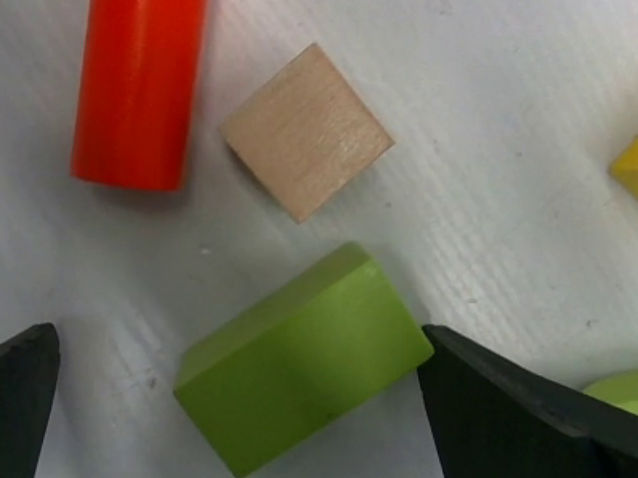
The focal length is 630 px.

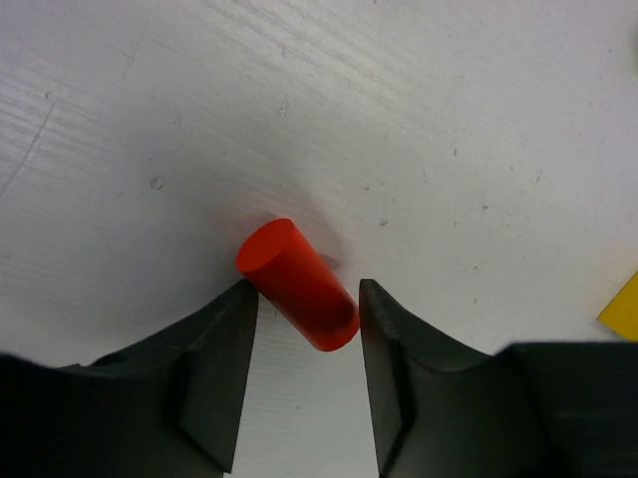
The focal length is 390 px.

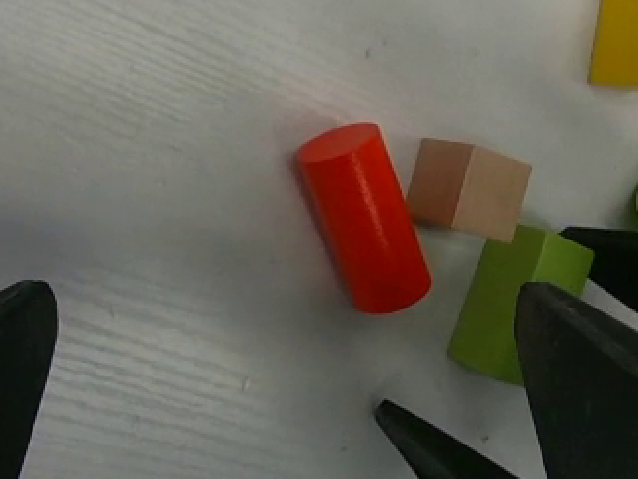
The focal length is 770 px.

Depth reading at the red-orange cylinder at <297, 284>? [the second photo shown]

about 13.0cm

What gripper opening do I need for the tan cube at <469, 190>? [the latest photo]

about 3.4cm

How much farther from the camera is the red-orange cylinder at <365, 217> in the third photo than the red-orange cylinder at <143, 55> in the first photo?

8.4cm

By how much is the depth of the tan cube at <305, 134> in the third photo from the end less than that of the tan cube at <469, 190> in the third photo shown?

9.6cm

